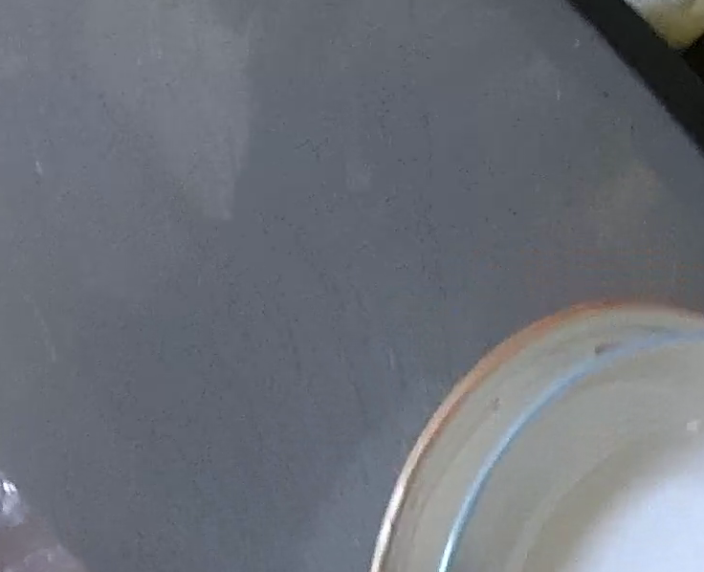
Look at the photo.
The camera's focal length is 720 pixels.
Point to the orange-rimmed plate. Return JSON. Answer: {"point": [426, 466]}
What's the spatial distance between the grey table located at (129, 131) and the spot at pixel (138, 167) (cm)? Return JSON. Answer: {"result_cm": 1.5}
